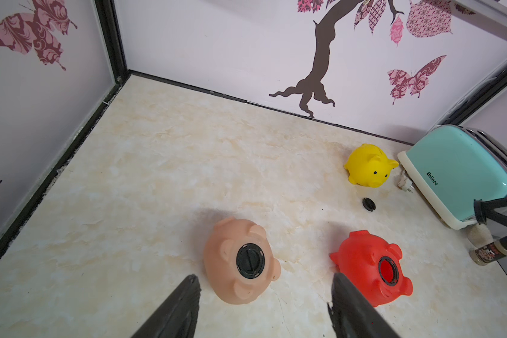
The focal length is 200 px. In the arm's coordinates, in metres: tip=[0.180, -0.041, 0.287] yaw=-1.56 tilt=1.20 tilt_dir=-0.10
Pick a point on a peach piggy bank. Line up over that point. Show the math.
Peach piggy bank: pixel (241, 266)
Spot straight below the gripper: (212, 335)
Offset right in the picture ≈ 0.022 m
Offset up in the picture ≈ 0.066 m
Picture right, in the arm's axes = (cos(yaw), sin(yaw)) = (cos(-1.56), sin(-1.56)) = (0.011, -1.000)
Picture up, in the arm's axes = (-sin(yaw), cos(yaw)) = (1.000, 0.011)
Move = offset right × picture right + offset up × picture up = 0.022 × (0.011, -1.000) + 0.066 × (1.000, 0.011) = (0.066, -0.021) m
Goal = tip + move = (0.180, -0.041) + (0.066, -0.021) = (0.246, -0.062) m
Distance to move = √(0.066² + (-0.021)²) = 0.069 m
Lined up before the move (within 0.02 m)? 0.069 ≥ 0.02, so no
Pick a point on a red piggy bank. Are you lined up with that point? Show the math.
Red piggy bank: pixel (366, 259)
Spot straight below the gripper: (212, 335)
Offset right in the picture ≈ 0.237 m
Offset up in the picture ≈ 0.095 m
Picture right, in the arm's axes = (cos(yaw), sin(yaw)) = (cos(-1.56), sin(-1.56)) = (0.011, -1.000)
Picture up, in the arm's axes = (-sin(yaw), cos(yaw)) = (1.000, 0.011)
Move = offset right × picture right + offset up × picture up = 0.237 × (0.011, -1.000) + 0.095 × (1.000, 0.011) = (0.098, -0.236) m
Goal = tip + move = (0.180, -0.041) + (0.098, -0.236) = (0.278, -0.277) m
Distance to move = √(0.098² + (-0.236)²) = 0.256 m
Lined up (within 0.02 m)? 0.256 ≥ 0.02, so no
